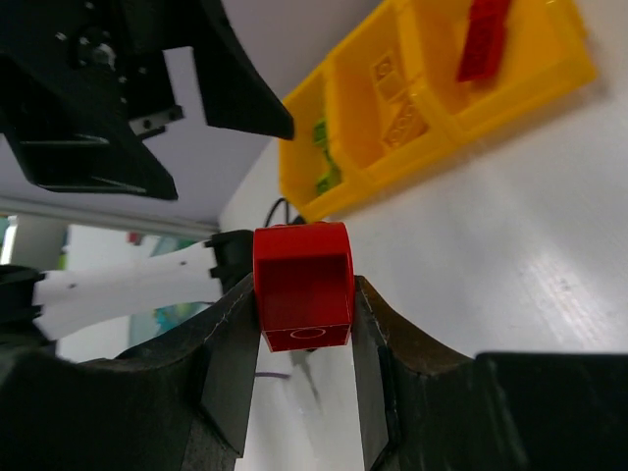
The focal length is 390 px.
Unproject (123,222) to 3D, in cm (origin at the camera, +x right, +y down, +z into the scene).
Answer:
(-39.3, -2.3, 75.9)

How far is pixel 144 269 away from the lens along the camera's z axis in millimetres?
447

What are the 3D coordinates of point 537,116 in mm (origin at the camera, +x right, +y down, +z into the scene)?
(193, -105, 342)

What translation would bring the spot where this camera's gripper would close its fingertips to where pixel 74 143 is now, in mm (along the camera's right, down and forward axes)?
(-112, -61, 31)

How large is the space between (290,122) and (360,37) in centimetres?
27.7

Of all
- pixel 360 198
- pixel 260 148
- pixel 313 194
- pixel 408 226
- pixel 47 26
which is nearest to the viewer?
pixel 47 26

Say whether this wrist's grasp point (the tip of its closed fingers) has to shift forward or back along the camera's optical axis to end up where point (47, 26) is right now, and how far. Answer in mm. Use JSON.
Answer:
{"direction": "forward", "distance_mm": 23}

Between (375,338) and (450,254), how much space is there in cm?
33.0

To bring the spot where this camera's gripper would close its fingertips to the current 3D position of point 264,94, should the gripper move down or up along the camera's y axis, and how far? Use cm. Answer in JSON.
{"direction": "up", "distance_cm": 10.3}

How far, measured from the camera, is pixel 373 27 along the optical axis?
0.435 metres

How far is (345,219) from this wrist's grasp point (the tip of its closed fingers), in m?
0.387

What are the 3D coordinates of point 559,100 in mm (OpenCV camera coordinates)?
(205, -115, 329)

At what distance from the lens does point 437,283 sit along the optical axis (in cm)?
40.0

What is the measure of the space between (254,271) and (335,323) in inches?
1.21

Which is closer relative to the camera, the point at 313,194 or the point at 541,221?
the point at 541,221

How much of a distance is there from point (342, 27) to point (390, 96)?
20.6 cm

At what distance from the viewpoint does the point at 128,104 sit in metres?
0.231

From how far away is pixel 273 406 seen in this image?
609mm

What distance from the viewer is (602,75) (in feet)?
1.001

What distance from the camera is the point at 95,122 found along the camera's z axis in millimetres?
168

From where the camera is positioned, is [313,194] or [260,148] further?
[260,148]

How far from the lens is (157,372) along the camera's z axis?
0.055 metres

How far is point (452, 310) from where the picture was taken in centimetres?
38.0

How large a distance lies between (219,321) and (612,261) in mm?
305

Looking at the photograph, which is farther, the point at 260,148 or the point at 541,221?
the point at 260,148

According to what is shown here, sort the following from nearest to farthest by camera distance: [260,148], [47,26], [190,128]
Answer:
[47,26], [190,128], [260,148]

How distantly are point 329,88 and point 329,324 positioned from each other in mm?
405
